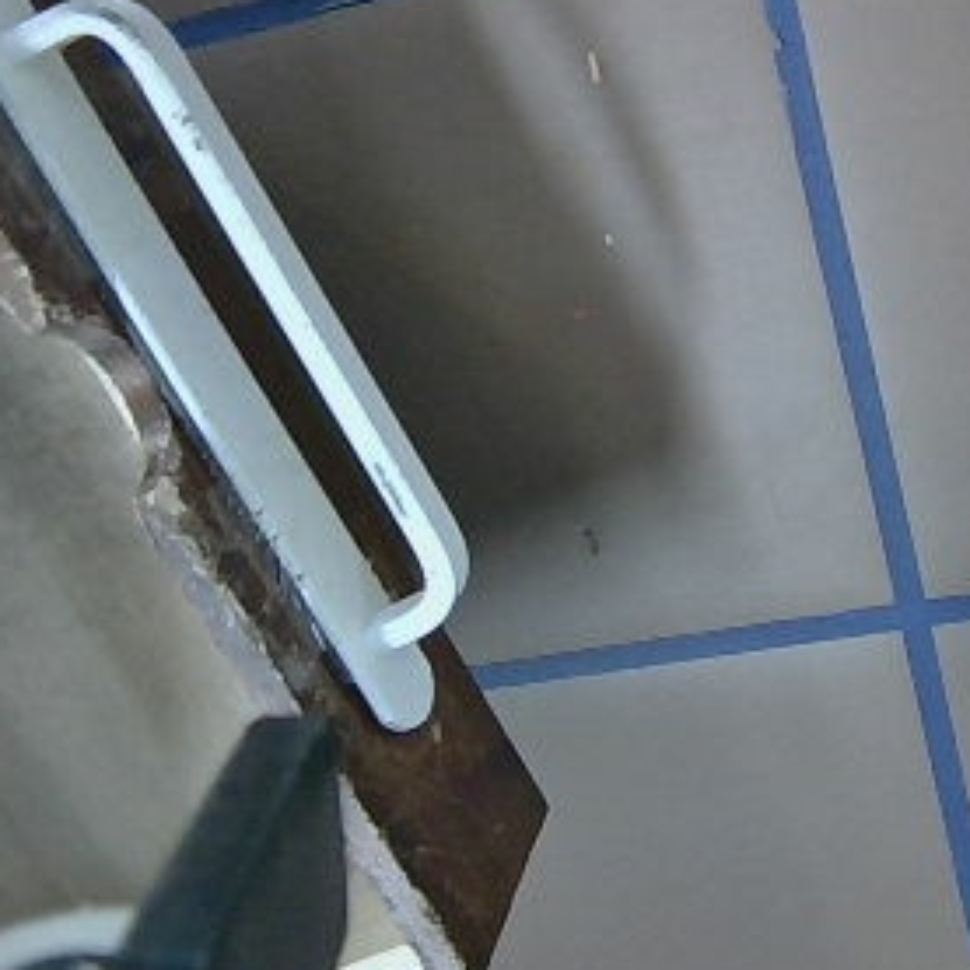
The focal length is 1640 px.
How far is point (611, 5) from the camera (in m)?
0.485
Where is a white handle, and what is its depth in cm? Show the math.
Location: (12, 40)
Opposite edges: (49, 7), (422, 636)
Span in the image = sqrt((422 - 49)^2 + (636 - 7)^2) = 731 px
True span: about 16.3 cm
Depth = focal length * true span / span in the image = 1640 * 16.3 / 731 = 36.6 cm
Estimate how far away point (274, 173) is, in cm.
52.1
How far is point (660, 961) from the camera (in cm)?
59.3
